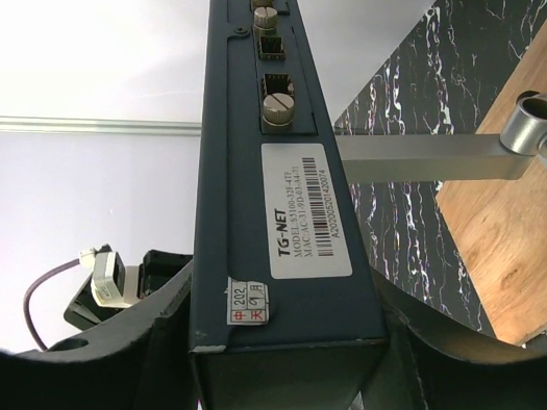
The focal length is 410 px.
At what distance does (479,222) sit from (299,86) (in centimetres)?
40.6

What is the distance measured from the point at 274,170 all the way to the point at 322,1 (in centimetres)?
57.7

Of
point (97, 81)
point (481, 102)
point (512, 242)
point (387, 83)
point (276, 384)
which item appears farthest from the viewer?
point (97, 81)

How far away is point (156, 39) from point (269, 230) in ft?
2.250

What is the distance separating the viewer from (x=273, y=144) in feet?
0.408

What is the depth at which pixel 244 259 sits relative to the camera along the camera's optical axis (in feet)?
0.318

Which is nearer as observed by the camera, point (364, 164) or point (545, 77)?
point (364, 164)

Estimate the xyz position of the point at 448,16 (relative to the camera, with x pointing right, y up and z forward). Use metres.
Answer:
(0.245, 0.265, 0.562)

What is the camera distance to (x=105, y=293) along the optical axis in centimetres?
47.2

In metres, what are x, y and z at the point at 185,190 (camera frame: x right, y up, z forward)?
(-0.228, 0.037, 1.073)

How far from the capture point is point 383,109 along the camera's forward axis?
0.781 metres

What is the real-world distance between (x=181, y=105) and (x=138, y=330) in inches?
37.15

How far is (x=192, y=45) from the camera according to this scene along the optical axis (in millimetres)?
716

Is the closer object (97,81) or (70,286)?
(97,81)

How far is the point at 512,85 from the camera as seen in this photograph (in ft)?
1.385

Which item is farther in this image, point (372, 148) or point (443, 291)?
point (443, 291)

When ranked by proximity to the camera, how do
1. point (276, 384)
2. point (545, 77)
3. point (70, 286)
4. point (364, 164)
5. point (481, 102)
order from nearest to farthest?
1. point (276, 384)
2. point (364, 164)
3. point (545, 77)
4. point (481, 102)
5. point (70, 286)

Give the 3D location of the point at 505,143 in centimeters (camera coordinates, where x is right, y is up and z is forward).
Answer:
(19.3, 5.2, 33.2)

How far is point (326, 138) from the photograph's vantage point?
0.127m

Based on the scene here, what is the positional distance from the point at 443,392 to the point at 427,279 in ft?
1.976

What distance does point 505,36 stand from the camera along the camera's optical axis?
448 millimetres

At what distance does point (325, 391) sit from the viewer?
0.342 feet

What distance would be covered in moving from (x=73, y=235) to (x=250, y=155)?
3.373 feet
